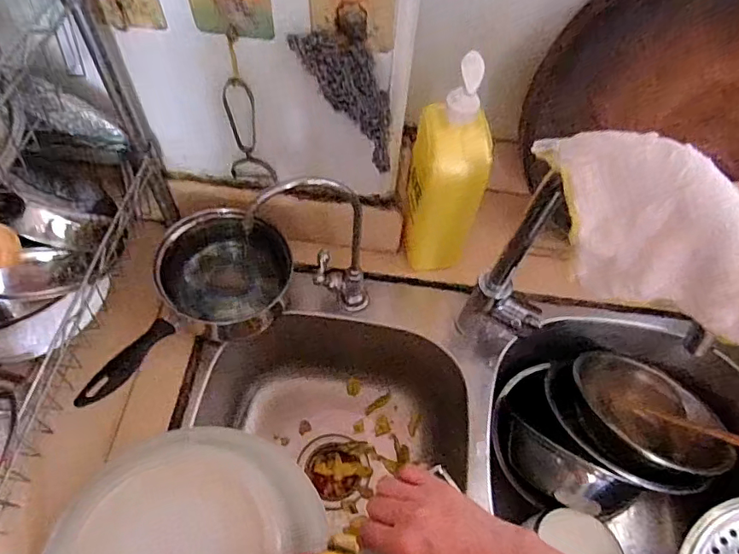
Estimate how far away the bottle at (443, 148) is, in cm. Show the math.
Opposite edges: (468, 51), (435, 271)
Actual span ≈ 26.3 cm
Span in the image = √((468 − 435)² + (271 − 51)²) = 222 px
Focal length ≈ 510 px
Distance = focal length × actual span / span in the image = 510 × 26.3 / 222 = 60.4 cm
